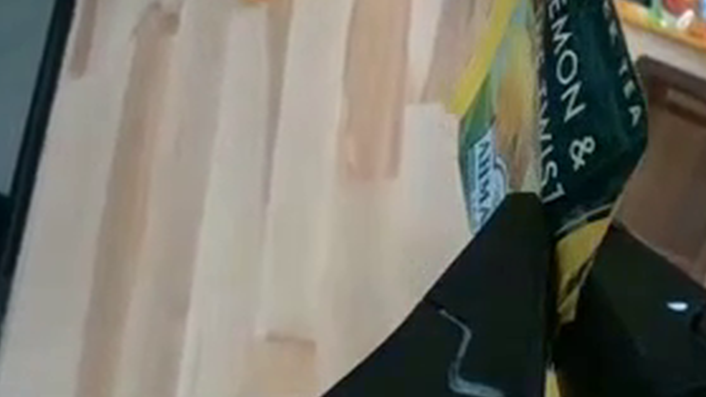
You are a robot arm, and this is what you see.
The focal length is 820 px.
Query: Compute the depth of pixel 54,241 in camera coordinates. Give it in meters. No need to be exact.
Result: Pixel 54,241 sits about 0.60 m away.
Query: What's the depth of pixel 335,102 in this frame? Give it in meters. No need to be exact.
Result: 0.53 m or so.
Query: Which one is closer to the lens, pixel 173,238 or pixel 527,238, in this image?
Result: The closer one is pixel 527,238.
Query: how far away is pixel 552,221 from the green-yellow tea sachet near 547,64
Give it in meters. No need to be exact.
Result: I get 0.02 m.
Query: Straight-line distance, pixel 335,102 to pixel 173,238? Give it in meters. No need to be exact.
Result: roughly 0.13 m
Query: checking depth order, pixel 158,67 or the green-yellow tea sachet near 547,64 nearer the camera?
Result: Pretty sure it's the green-yellow tea sachet near 547,64.
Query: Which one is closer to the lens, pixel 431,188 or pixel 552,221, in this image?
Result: I'd say pixel 552,221.
